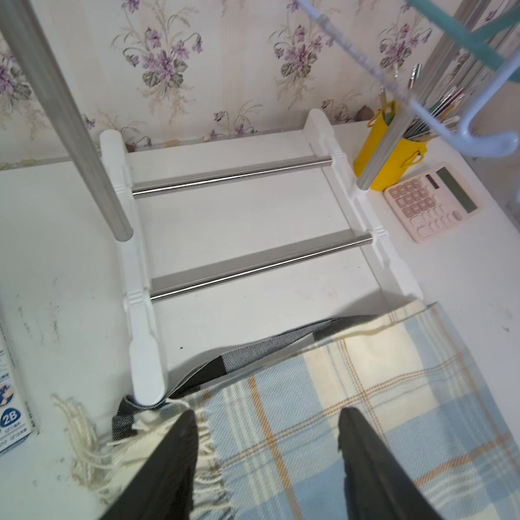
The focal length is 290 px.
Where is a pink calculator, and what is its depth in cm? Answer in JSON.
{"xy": [431, 201], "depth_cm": 54.1}
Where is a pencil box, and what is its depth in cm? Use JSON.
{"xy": [4, 423], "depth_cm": 30.3}
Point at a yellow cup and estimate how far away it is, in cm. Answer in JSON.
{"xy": [408, 152], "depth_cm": 47.8}
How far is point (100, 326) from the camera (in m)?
0.372
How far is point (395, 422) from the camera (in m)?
0.360
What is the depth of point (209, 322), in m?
0.399
